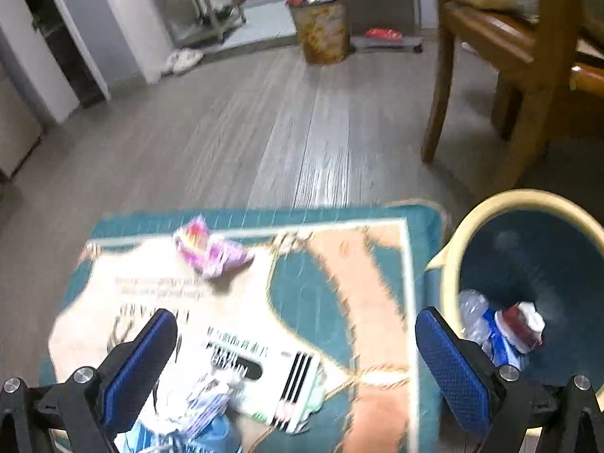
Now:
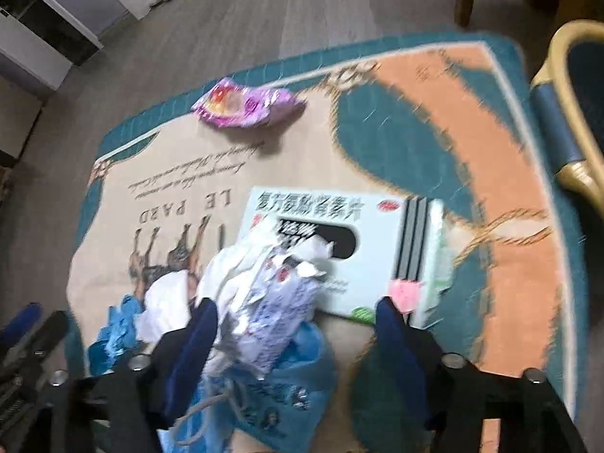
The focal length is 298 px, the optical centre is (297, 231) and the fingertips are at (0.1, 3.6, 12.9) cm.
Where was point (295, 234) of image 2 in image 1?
[224, 360]
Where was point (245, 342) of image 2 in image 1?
[183, 420]
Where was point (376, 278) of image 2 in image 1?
[271, 396]
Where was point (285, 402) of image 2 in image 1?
out of view
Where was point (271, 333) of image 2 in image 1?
[198, 418]
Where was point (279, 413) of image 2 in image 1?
out of view
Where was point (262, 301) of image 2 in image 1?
[195, 400]
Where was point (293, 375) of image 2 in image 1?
[209, 443]
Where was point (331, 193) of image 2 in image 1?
[252, 339]
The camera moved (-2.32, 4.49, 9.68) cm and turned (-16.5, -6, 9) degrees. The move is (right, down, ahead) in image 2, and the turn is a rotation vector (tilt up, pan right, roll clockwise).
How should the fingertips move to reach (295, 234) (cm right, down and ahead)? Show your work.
In image 1: (224, 360)
Lens distortion: too large to triangulate
Depth ≈ 17.9 cm
Right of the camera = (x − centre x) × depth ÷ focal length = (295 − 297) × 17.9 ÷ 298 = -0.1 cm
Down from the camera = (y − centre y) × depth ÷ focal length = (234 − 231) × 17.9 ÷ 298 = 0.2 cm
Offset = (right, down, depth) − fingertips = (-0.1, 0.2, 17.9) − (0.1, 3.6, 12.9) = (-0.2, -3.4, 5.0) cm
If I closed now, would that point be between the fingertips? no
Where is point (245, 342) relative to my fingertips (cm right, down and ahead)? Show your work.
In image 1: (183, 420)
Lens distortion: too large to triangulate
Depth ≈ 12.0 cm
Right of the camera ≈ -2.2 cm
Down from the camera ≈ 4.8 cm
Offset = (right, down, depth) − fingertips = (-2.2, 4.8, 12.0) − (0.1, 3.6, 12.9) = (-2.3, 1.2, -0.9) cm
If I closed now, would that point be between the fingertips? maybe
